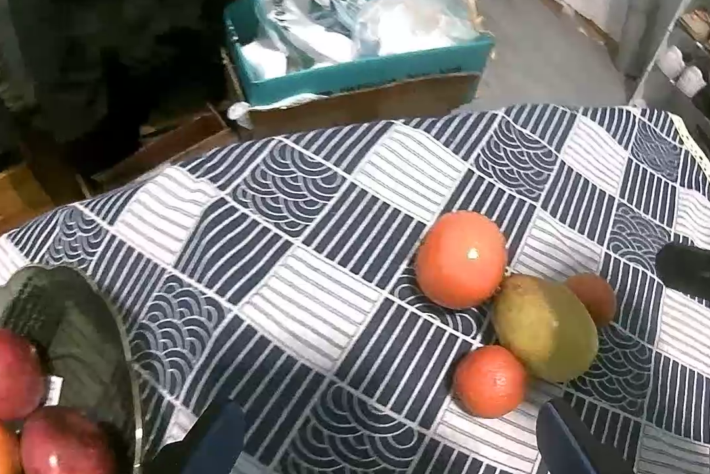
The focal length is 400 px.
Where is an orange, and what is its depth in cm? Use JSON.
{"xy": [462, 257], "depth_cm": 24.4}
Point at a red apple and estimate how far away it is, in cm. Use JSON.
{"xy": [67, 459], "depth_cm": 15.9}
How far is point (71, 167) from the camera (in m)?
0.646
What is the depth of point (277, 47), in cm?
47.1
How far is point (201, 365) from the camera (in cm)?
22.8
